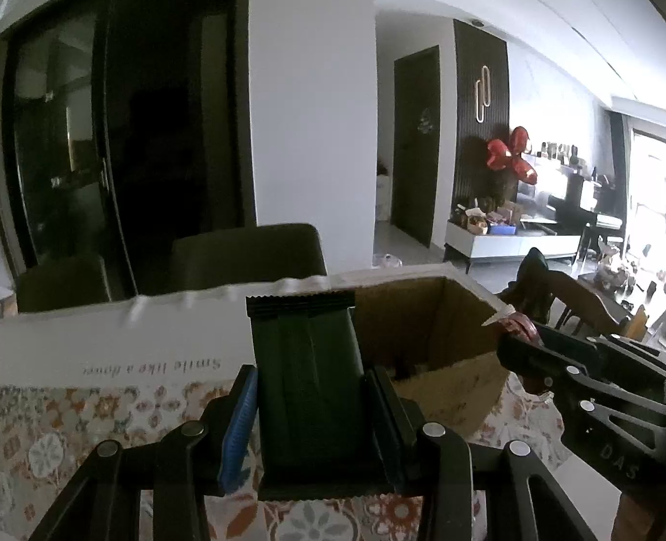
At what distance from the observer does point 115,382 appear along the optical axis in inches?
13.83

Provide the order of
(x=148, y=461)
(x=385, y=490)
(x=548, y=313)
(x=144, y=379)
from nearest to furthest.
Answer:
(x=148, y=461), (x=385, y=490), (x=144, y=379), (x=548, y=313)

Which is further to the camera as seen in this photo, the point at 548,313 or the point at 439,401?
the point at 548,313

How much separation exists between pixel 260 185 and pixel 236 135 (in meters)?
0.259

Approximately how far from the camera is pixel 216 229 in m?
1.461

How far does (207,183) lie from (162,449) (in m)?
1.507

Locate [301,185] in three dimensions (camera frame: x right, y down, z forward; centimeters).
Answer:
(-14.0, -39.7, 134.0)

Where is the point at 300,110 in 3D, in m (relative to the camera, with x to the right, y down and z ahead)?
(-0.131, -0.718, 1.192)

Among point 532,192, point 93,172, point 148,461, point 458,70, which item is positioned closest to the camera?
point 148,461

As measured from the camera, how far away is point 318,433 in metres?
0.097

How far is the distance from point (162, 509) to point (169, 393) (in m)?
0.389

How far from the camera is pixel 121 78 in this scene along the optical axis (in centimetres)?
95.1

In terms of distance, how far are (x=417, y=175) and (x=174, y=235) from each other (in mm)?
2492

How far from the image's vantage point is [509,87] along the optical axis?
2.089 meters

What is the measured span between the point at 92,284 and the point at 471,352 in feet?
2.613

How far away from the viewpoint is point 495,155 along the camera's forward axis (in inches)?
87.88

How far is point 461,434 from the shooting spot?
28.2 centimetres

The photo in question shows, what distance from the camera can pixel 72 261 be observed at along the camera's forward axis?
0.543m

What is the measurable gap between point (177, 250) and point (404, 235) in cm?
294.0

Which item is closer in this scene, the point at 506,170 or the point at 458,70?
the point at 458,70

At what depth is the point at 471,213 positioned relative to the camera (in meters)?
2.246

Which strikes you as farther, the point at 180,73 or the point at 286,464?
the point at 180,73

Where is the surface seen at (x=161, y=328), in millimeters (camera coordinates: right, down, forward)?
(-323, 104, 488)
